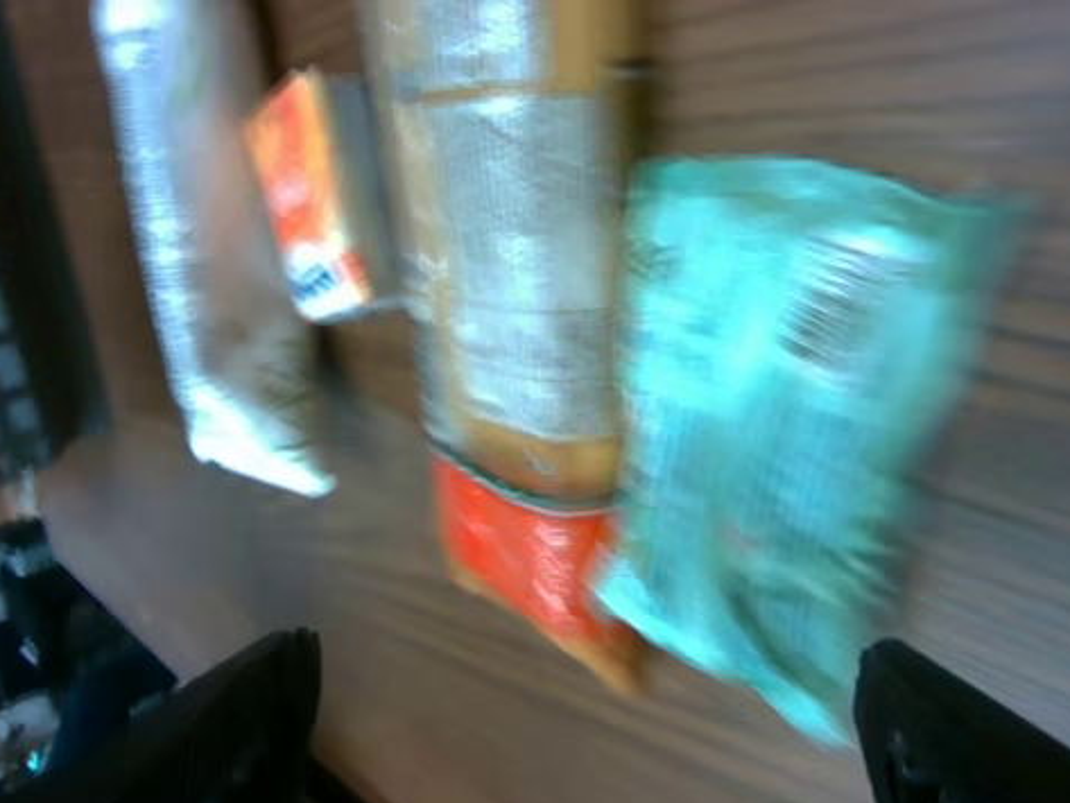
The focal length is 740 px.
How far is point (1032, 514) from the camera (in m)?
0.152
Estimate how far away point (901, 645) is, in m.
0.086
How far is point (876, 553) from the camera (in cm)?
16.0
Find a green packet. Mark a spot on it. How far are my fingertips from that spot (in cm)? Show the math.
Where the fingertips would meet: at (587, 673), depth ≈ 9.5 cm
Green packet: at (813, 272), depth ≈ 14.4 cm
Forward = object depth - fingertip depth = 14.4 - 9.5 = 4.9 cm
Right of the fingertips ≈ 4.4 cm
Down from the fingertips ≈ -6.1 cm
Distance = sqrt(forward^2 + right^2 + down^2) = sqrt(4.9^2 + 4.4^2 + (-6.1)^2) = 9.0 cm
